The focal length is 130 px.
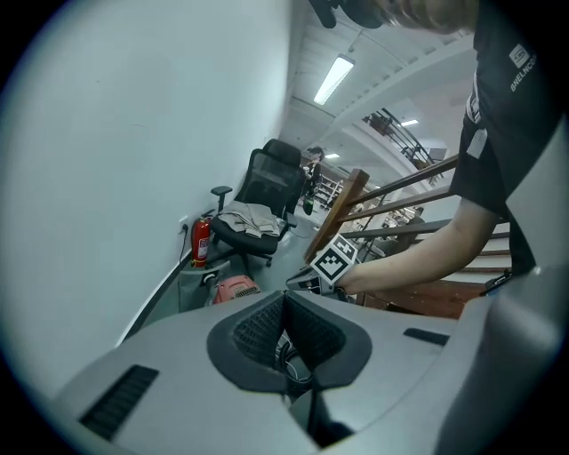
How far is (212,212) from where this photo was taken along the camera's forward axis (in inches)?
38.71

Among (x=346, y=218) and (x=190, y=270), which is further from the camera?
(x=346, y=218)

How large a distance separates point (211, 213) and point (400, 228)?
135.1 cm

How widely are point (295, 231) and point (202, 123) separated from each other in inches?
91.80

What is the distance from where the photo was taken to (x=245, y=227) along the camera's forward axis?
995 mm

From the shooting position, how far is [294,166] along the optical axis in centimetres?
121.6

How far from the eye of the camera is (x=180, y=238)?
77.3 cm

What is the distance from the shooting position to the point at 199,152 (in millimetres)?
663

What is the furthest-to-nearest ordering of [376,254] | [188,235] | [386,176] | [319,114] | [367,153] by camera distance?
[386,176], [367,153], [319,114], [376,254], [188,235]

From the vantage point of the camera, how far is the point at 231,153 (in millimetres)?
1096

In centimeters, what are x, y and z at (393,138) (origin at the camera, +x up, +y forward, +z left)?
(260.3, 288.0, -323.4)

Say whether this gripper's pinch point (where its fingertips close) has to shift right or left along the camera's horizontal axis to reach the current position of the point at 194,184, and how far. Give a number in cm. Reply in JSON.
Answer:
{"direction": "left", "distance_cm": 57.8}

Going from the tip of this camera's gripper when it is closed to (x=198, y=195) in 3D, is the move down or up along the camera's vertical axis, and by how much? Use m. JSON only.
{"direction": "up", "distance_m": 0.266}

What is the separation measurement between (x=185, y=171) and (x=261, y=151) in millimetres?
772

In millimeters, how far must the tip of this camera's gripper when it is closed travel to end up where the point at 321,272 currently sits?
192

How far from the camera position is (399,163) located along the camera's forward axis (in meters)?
2.920

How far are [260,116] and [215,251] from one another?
5.483 ft

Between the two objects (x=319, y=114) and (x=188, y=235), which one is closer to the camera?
(x=188, y=235)

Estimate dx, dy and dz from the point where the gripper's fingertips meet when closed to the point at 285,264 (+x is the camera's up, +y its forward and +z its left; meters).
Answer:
(-0.426, 1.520, -0.015)

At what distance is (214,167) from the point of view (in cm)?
91.0

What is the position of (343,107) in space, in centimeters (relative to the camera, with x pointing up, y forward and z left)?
(249.2, 214.1, -125.6)

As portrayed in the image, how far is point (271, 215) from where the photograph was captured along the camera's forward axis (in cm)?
124.0

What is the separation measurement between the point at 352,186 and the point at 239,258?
145.8 centimetres

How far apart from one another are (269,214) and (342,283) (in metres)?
1.011

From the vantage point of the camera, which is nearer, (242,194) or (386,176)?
(242,194)

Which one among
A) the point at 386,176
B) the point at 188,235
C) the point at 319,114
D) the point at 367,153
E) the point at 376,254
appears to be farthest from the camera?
the point at 386,176

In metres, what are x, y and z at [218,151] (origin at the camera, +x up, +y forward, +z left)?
(0.555, 0.864, 0.488)
